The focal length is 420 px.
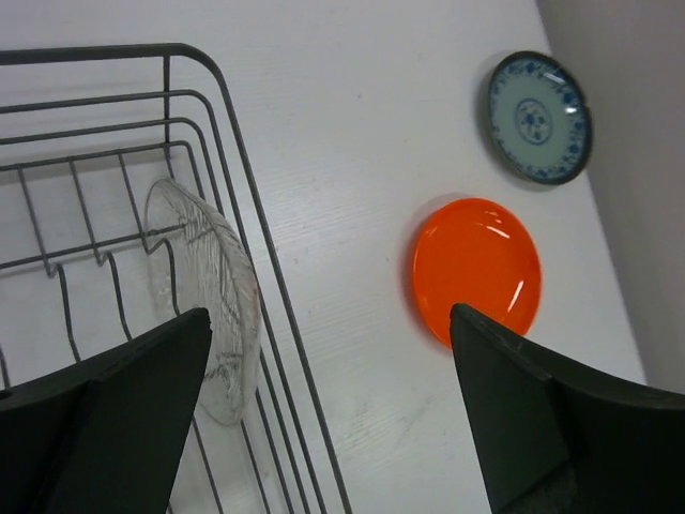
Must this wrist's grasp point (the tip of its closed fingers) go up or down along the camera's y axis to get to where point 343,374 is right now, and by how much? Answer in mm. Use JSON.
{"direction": "down", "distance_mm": 78}

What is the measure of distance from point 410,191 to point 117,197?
250 mm

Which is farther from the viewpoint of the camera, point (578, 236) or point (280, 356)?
point (578, 236)

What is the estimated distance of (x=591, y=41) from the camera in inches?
19.81

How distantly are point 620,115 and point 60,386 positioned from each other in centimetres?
59.7

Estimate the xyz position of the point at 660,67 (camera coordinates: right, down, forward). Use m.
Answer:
(0.339, -0.206, 0.449)

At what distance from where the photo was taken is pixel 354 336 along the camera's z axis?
36.8 centimetres

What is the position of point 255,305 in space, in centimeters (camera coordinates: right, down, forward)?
(-4.4, 2.2, 20.6)

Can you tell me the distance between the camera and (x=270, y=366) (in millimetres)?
339

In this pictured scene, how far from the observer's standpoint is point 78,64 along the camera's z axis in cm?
31.1

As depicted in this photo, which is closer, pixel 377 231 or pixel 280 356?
pixel 280 356

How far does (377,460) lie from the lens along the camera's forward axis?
36.4cm

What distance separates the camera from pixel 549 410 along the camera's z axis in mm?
76

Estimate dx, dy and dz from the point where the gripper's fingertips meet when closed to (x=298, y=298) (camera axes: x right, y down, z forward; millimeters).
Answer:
(-34, 12, 204)

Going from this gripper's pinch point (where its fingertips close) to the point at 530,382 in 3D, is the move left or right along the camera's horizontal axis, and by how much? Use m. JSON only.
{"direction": "right", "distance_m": 0.042}

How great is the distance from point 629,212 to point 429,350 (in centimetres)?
33.1

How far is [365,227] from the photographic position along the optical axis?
383mm

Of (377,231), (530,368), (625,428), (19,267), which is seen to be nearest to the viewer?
(625,428)

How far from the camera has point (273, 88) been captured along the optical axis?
0.365 metres

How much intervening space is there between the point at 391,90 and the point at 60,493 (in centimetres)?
40.4

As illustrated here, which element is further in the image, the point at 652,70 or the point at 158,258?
the point at 652,70

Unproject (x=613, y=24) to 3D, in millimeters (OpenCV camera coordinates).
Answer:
(308, -270, 478)

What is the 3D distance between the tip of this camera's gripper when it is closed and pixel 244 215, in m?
0.216

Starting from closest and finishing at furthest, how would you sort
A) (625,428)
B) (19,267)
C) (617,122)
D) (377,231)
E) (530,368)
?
(625,428)
(530,368)
(19,267)
(377,231)
(617,122)

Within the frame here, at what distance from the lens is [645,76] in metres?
0.463

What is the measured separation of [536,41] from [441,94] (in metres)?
0.164

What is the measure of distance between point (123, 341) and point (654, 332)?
593mm
